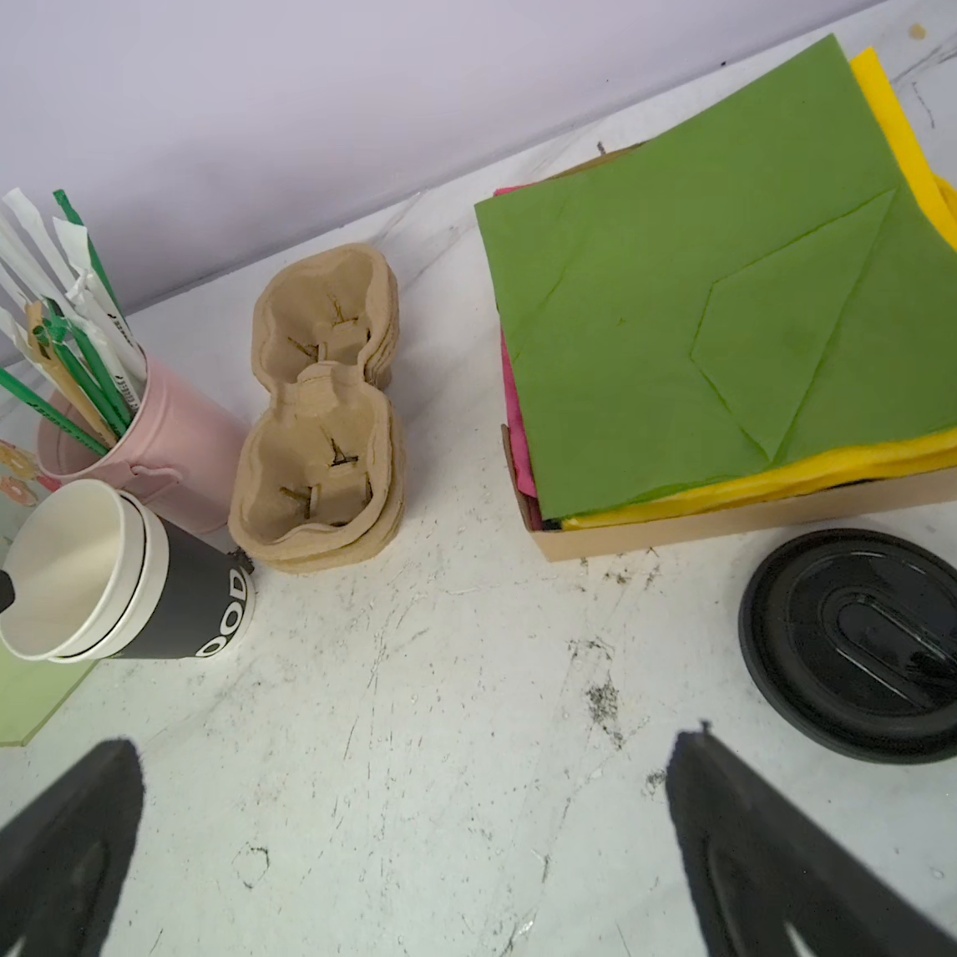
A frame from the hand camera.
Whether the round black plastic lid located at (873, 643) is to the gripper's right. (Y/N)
Y
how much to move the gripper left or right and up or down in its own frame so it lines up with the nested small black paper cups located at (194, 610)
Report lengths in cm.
11.4 left / 13.9 down
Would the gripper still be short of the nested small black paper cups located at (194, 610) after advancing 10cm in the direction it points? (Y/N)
Y
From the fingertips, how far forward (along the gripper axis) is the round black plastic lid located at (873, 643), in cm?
10.7
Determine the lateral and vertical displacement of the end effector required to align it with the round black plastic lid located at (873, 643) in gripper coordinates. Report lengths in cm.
19.6 right / 8.4 down
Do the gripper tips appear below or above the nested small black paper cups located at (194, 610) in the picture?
below
